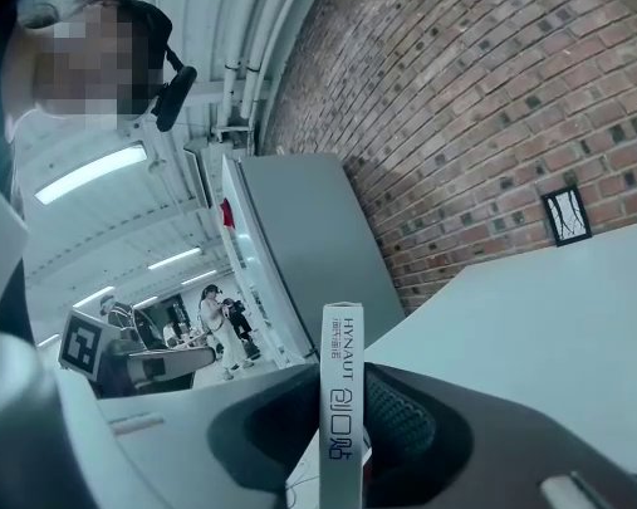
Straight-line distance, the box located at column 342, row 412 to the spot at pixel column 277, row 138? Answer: 202.1 cm
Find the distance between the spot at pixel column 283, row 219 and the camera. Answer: 74.9 cm
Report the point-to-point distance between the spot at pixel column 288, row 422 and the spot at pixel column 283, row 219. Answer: 72.4 cm
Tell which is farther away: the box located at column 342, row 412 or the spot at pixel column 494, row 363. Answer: the spot at pixel column 494, row 363
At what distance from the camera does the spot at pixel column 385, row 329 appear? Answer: 79.6 cm
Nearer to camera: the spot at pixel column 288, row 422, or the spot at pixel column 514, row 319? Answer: the spot at pixel column 288, row 422
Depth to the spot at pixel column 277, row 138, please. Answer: 167.2 cm
